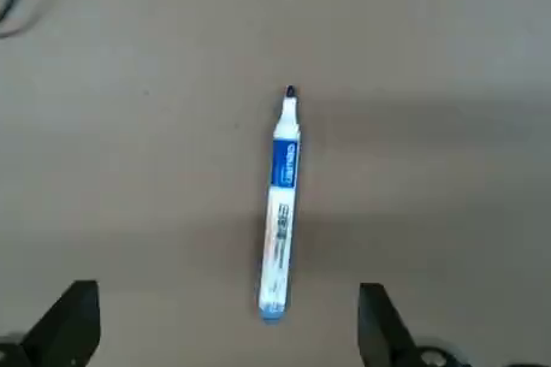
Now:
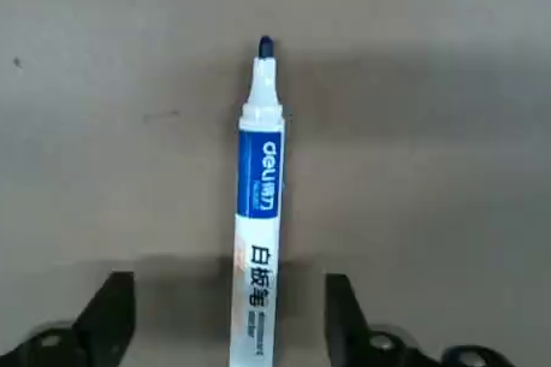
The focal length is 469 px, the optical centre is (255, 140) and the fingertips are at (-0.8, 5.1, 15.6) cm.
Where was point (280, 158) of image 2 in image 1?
[297, 153]
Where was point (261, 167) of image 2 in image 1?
[285, 159]
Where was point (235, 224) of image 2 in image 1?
[268, 192]
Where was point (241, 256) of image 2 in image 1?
[271, 211]
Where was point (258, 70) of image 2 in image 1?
[285, 104]
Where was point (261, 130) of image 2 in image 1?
[286, 138]
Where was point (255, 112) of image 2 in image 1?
[282, 128]
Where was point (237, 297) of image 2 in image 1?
[266, 235]
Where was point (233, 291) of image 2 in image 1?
[264, 232]
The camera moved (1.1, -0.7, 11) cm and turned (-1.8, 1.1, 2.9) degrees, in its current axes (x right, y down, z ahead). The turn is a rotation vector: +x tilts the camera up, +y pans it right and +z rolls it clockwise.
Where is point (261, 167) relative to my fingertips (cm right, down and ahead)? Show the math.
In image 1: (285, 159)
Lens distortion: small, but the parallax is too slight for a reliable depth
Depth: about 14.5 cm
Right of the camera = (x - centre x) * depth / focal length = (261 - 255) * 14.5 / 469 = 0.2 cm
Down from the camera = (y - centre y) * depth / focal length = (167 - 140) * 14.5 / 469 = 0.8 cm
From the fingertips = (right, down, depth) - fingertips = (0.2, 0.8, 14.5) - (-0.8, 5.1, 15.6) = (1.0, -4.3, -1.1) cm
Between the fingers? no
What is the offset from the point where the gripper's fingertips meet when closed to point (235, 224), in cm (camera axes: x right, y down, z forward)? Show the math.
In image 1: (268, 192)
Lens distortion: small
With the camera's turn undone = (268, 192) rotated by (1.8, -1.1, -2.9) degrees = (261, 177)
Parallax in y = 177 - 224 = -47 px
Pixels from centre = 177 - 140 = 37 px
Depth = (focal length * move down - pixels from centre * move ahead) / parallax = (469 * (-0.7) - 37 * 11) / (-47) = (-328.3 - 407) / (-47) = -735.3 / (-47) = 15.6 cm
Right of the camera = (x - centre x) * depth / focal length = (235 - 255) * 15.6 / 469 = -0.7 cm
Down from the camera = (y - centre y) * depth / focal length = (224 - 140) * 15.6 / 469 = 2.8 cm
From the fingertips = (right, down, depth) - fingertips = (-0.7, 2.8, 15.6) - (-0.8, 5.1, 15.6) = (0.1, -2.3, 0.0) cm
Between the fingers? no
